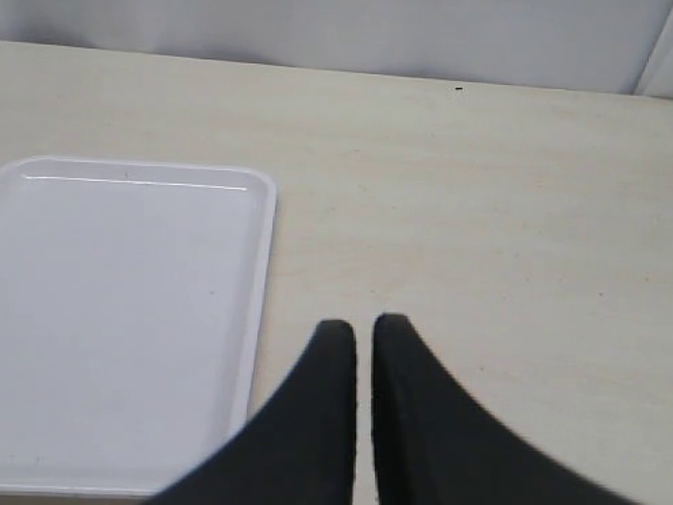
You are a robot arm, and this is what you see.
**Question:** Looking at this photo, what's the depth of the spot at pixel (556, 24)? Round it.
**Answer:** It's roughly 61 cm from the lens.

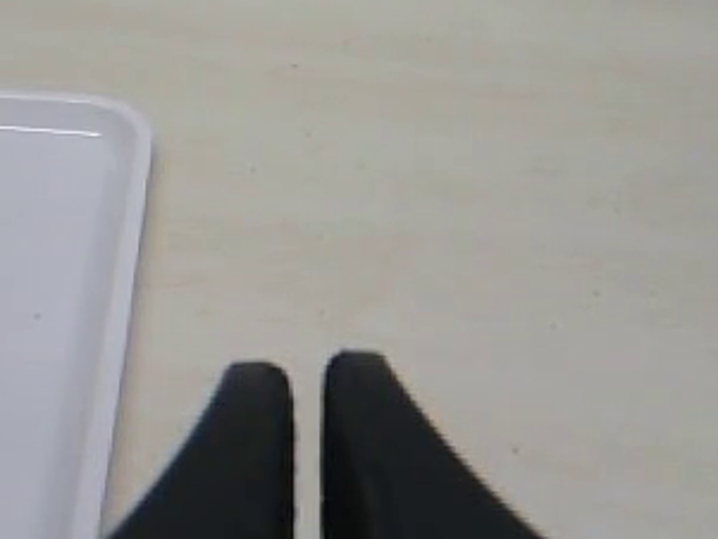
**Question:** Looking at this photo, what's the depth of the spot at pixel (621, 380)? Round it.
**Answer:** It's roughly 40 cm from the lens.

